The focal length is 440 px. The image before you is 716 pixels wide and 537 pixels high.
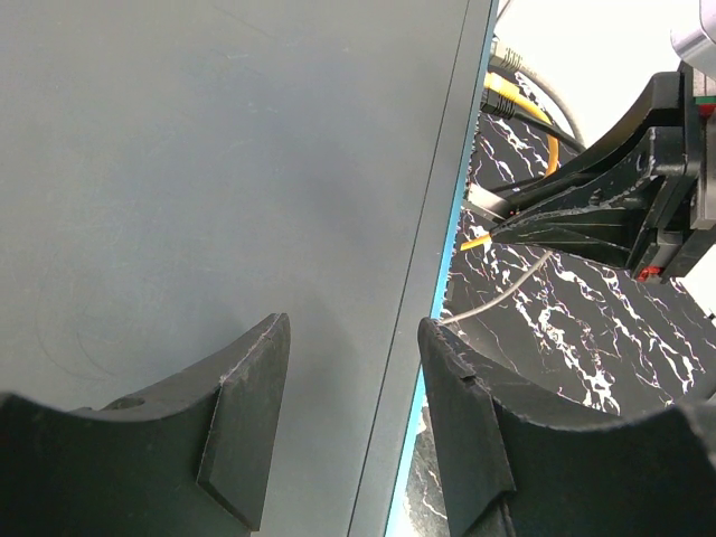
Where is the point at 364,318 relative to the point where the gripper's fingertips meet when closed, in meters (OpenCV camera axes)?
(0.004, 0.002, 0.058)

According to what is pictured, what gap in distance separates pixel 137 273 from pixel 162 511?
15.0cm

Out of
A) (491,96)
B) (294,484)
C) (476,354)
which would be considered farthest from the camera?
(491,96)

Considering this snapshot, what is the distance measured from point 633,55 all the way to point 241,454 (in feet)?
2.630

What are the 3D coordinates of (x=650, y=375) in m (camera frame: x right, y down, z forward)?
(0.418, 0.148, 0.621)

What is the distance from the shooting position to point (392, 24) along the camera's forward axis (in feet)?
0.871

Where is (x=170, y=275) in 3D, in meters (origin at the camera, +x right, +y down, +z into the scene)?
(-0.085, 0.001, 0.194)

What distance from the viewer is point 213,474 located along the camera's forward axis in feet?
0.248

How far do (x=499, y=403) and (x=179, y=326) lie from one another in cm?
15.2

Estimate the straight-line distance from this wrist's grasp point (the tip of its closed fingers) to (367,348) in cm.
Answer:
5.7

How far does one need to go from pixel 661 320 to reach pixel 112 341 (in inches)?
29.09

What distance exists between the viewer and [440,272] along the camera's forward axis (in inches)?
8.81

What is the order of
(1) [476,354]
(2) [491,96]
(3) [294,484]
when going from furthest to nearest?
(2) [491,96], (3) [294,484], (1) [476,354]

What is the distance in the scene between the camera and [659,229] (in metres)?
0.209

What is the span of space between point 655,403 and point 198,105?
687mm

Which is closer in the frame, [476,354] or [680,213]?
[476,354]

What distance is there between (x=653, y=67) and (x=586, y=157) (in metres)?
0.570

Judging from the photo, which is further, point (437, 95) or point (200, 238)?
point (437, 95)

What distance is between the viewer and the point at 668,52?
0.616m

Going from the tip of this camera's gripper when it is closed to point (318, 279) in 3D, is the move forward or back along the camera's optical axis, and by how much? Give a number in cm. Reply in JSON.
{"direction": "forward", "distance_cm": 6.0}

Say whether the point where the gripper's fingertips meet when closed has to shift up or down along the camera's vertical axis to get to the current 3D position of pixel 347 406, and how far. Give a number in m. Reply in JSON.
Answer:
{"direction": "down", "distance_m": 0.040}

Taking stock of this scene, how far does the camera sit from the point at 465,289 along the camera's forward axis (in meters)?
0.591

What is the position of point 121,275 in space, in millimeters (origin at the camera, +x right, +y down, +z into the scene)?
(-104, 1, 190)

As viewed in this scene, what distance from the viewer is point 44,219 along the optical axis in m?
0.189

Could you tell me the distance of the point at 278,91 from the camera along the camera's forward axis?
23.4cm

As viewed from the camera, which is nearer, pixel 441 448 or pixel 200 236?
pixel 441 448

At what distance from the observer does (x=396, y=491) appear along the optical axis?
18.9 cm
